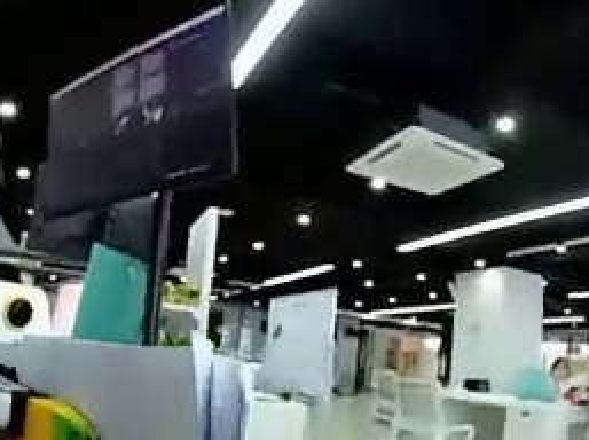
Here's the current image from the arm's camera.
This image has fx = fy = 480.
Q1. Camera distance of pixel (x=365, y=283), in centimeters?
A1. Looks like 573.7 centimeters.

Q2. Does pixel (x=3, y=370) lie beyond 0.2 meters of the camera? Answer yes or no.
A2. Yes.

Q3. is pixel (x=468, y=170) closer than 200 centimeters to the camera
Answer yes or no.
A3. No.

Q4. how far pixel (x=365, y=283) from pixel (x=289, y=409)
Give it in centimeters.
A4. That's roughly 380.0 centimeters.

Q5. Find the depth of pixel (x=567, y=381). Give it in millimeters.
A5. 3742 millimeters from the camera.

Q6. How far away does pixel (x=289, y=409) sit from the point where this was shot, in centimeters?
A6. It's roughly 203.8 centimeters from the lens.

